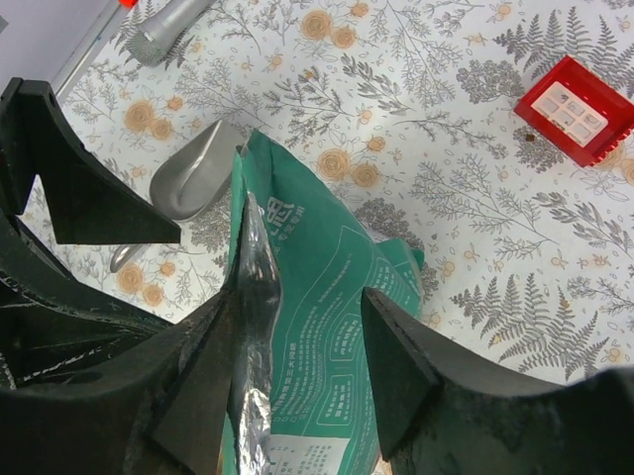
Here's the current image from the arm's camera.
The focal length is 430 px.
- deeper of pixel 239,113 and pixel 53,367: pixel 239,113
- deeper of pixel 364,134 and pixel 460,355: pixel 364,134
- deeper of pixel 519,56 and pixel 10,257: pixel 519,56
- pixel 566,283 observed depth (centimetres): 45.7
